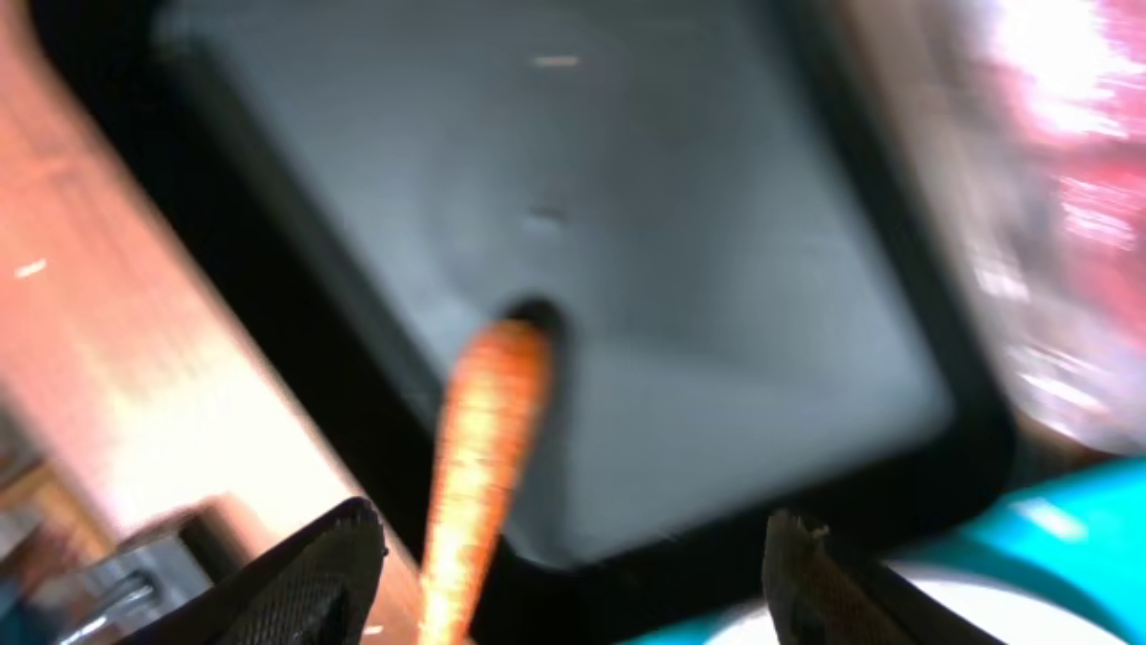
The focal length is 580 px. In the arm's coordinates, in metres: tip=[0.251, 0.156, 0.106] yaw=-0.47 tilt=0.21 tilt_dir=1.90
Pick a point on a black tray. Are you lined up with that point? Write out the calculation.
Black tray: pixel (355, 369)
Going straight down, the gripper lands at: (623, 321)
Error right in the picture ≈ -0.102 m
Error up in the picture ≈ -0.024 m
Picture right, in the arm's axes = (cos(yaw), sin(yaw)) = (cos(-0.47), sin(-0.47)) = (0.892, -0.453)
Picture up, in the arm's axes = (-sin(yaw), cos(yaw)) = (0.453, 0.892)
Move = error right × picture right + error up × picture up = -0.102 × (0.892, -0.453) + (-0.024) × (0.453, 0.892) = (-0.102, 0.025) m
New position = tip + move = (0.251, 0.156) + (-0.102, 0.025) = (0.149, 0.181) m
Distance to move = √((-0.102)² + 0.025²) = 0.105 m
Lined up (within 0.02 m)? 0.105 ≥ 0.02, so no
